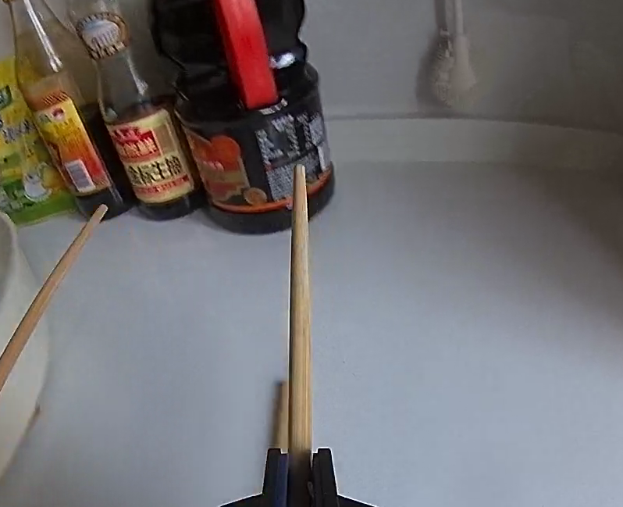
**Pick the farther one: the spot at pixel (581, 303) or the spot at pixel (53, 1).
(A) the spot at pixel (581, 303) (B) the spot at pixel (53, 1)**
B

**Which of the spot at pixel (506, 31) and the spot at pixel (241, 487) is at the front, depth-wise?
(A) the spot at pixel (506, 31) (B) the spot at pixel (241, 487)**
B

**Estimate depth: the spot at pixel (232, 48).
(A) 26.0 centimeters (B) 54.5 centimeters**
A

